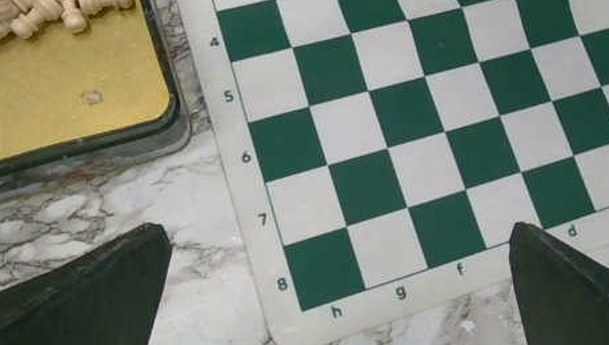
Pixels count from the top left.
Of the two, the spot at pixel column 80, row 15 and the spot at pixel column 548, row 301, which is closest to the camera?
the spot at pixel column 548, row 301

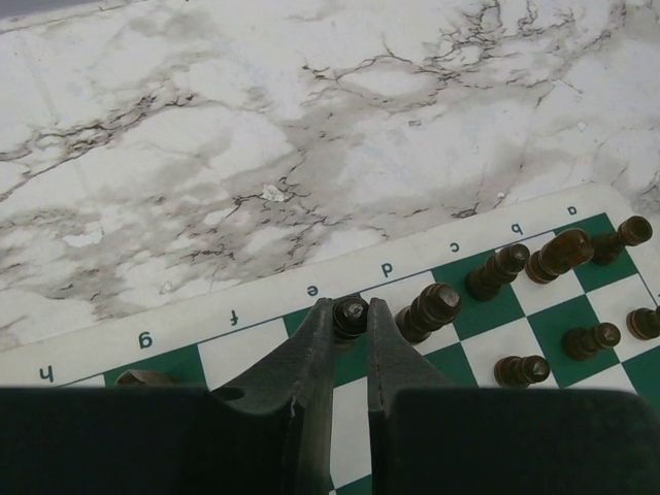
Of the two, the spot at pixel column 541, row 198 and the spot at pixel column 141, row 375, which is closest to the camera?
the spot at pixel column 141, row 375

